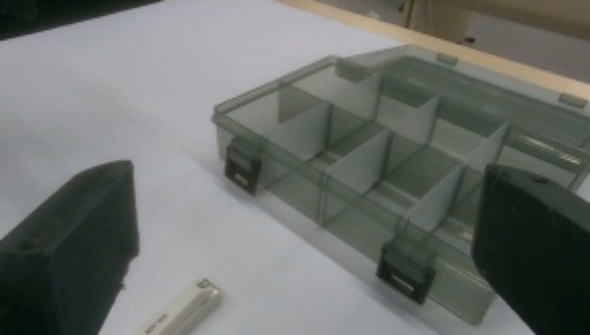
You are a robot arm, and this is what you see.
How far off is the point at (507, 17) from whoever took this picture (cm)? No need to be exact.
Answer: It's 151 cm away.
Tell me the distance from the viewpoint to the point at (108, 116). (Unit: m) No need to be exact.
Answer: Estimated at 0.35 m.
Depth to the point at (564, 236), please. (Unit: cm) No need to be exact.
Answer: The point at (564, 236) sits about 8 cm away.
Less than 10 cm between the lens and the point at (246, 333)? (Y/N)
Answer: N
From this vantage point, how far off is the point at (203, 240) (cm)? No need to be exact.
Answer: Maybe 25 cm.
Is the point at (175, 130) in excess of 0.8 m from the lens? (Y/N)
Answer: N
